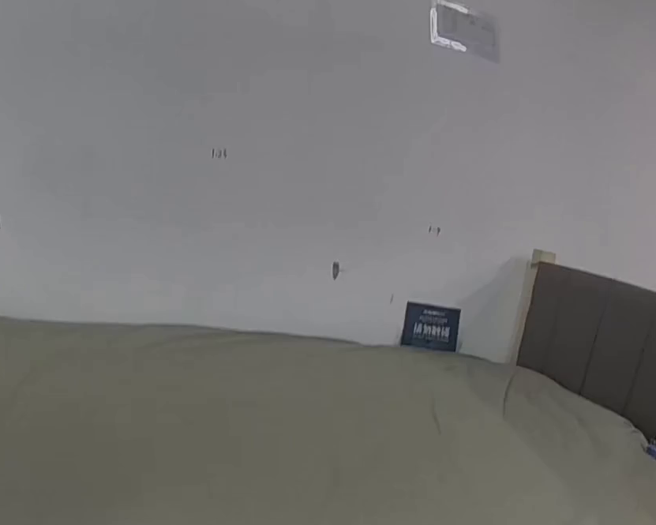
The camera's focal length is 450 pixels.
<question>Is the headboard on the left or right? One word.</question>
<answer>Right</answer>
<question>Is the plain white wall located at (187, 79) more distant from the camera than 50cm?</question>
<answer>Yes</answer>
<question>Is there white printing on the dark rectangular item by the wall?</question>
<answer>Yes, it has white printing on it.</answer>
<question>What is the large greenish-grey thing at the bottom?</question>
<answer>A sheet-covered bed</answer>
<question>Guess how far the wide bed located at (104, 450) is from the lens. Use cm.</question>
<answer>43.5cm</answer>
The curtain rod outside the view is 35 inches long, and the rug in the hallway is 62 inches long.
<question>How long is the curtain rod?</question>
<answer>35 inches</answer>
